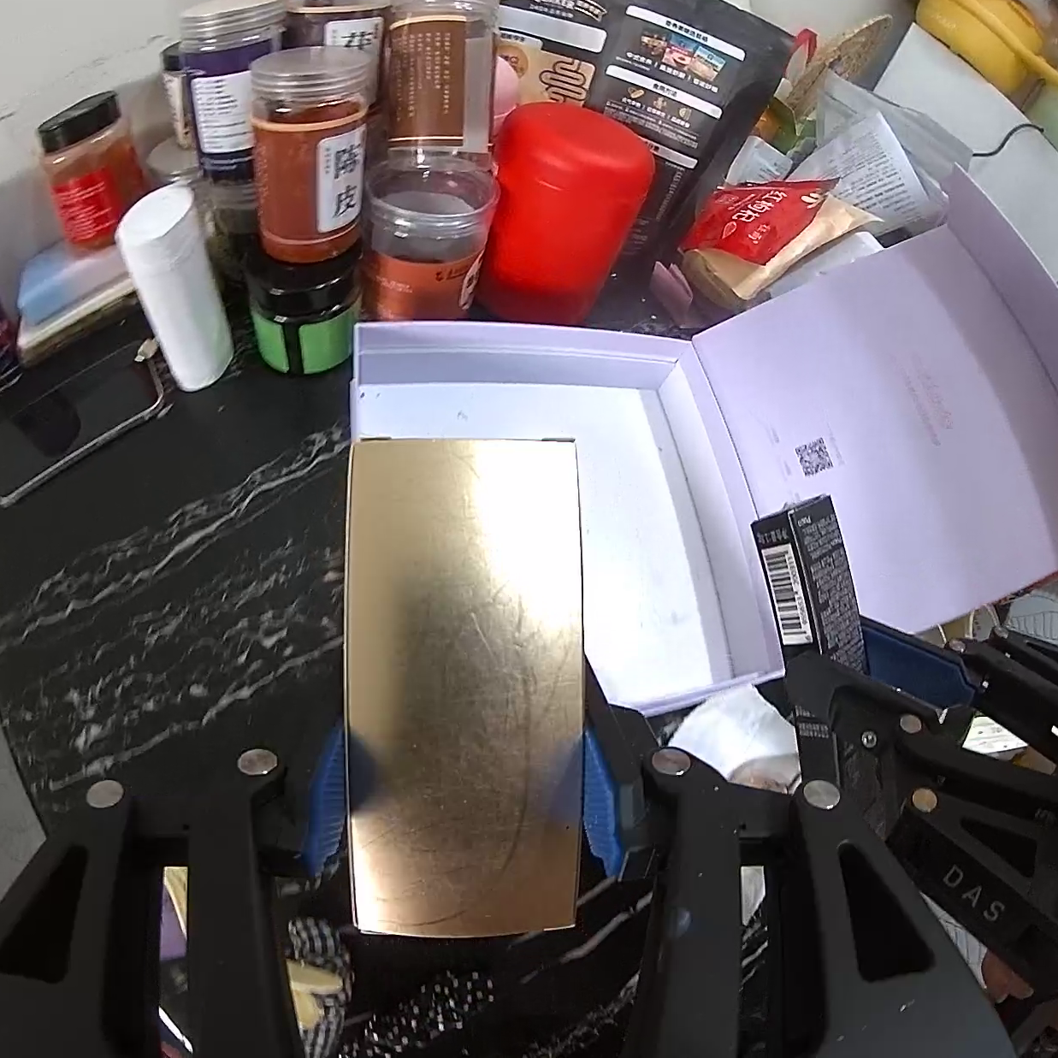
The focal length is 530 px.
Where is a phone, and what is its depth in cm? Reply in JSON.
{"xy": [120, 392], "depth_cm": 29.5}
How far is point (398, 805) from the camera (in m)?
0.085
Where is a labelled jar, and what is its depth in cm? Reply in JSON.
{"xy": [310, 91], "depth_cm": 17.1}
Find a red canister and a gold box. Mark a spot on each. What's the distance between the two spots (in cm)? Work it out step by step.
Red canister: at (576, 175), depth ≈ 24.3 cm
Gold box: at (462, 534), depth ≈ 9.4 cm
Difference in the image plane ≈ 20.8 cm
Depth difference = 24.3 - 9.4 = 14.9 cm
Distance = √(difference in the image plane² + depth difference²) = √(20.8² + 14.9²) = 25.6 cm
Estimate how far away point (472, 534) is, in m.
0.095
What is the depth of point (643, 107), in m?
0.269
